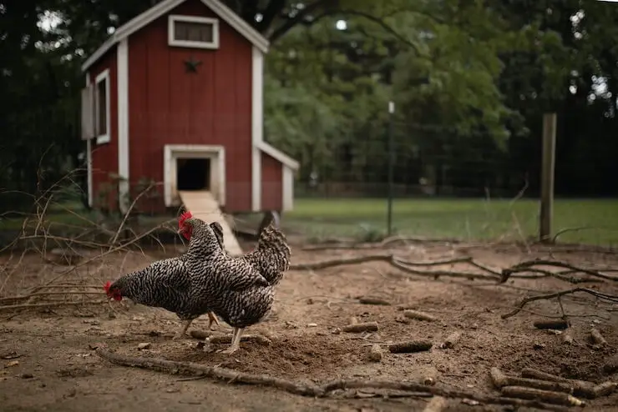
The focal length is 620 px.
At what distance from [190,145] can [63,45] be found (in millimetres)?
1757

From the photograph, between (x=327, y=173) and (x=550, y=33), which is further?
(x=327, y=173)

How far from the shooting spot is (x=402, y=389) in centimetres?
295

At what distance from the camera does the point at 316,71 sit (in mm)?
10398

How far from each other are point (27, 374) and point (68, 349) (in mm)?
514

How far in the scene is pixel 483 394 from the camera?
2865 millimetres

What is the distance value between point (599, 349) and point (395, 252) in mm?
4162

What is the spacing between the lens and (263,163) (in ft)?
23.8

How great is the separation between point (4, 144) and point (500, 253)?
224 inches

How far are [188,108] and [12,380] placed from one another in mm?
4066

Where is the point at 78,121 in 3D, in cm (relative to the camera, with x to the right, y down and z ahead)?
(-245, -90, 663)

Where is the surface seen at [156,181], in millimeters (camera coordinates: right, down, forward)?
(-1598, -258, 6543)

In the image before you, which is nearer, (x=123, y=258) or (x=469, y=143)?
(x=123, y=258)

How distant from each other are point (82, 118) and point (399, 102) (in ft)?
17.3

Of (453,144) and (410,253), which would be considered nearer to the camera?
(410,253)

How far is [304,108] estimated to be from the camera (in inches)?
370

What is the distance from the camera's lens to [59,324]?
4.32 meters

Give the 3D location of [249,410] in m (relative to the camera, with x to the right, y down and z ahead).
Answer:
(-0.26, 0.89, 2.71)

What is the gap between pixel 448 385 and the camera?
10.1 ft

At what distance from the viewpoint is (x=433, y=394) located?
2.89 m

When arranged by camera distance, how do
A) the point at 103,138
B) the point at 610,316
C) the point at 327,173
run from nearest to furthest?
the point at 610,316 < the point at 103,138 < the point at 327,173

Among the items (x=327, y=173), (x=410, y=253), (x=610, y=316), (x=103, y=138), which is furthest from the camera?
(x=327, y=173)

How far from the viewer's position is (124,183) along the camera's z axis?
6.49 metres
